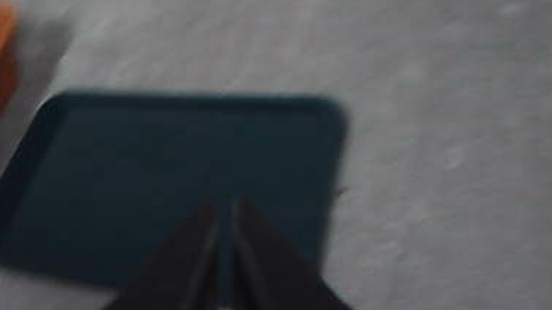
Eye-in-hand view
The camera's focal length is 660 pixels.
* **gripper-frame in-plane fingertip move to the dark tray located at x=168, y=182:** left: 39 millimetres and down: 184 millimetres
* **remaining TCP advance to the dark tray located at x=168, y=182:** 313 millimetres
